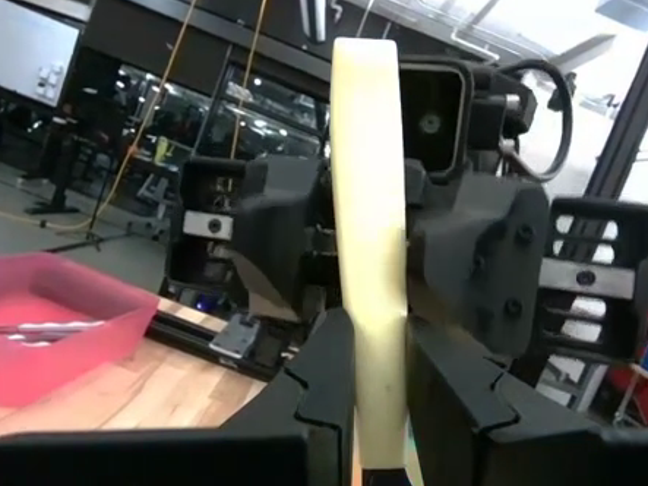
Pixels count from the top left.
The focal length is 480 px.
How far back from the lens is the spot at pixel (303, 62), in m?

4.401 meters.

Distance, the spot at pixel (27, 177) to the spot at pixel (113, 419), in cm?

464.3 centimeters.

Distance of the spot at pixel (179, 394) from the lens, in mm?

565 millimeters.

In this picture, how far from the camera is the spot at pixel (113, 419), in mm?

472 millimeters.

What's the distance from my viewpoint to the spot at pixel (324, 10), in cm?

359.4 centimeters.

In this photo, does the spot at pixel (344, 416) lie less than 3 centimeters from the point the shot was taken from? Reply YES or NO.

NO.

